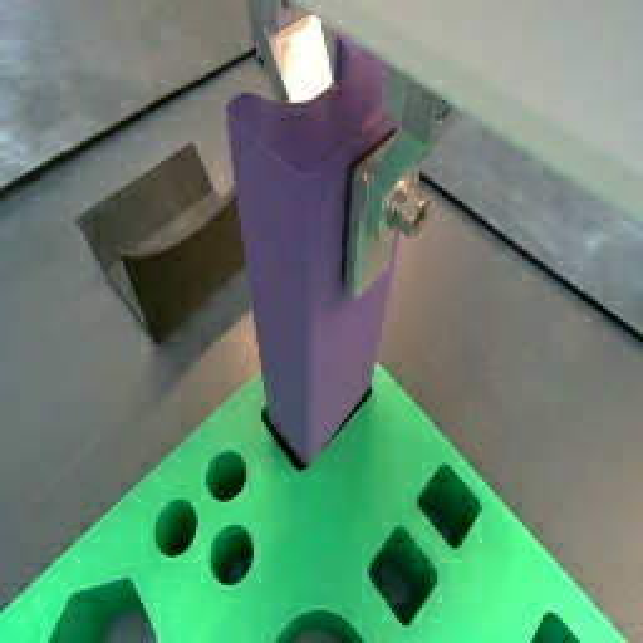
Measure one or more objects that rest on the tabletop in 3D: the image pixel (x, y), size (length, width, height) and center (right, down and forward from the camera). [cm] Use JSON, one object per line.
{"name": "dark brown curved block", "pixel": [167, 239], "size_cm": [11.8, 10.9, 6.8], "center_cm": [-12.9, -6.6, 33.3]}

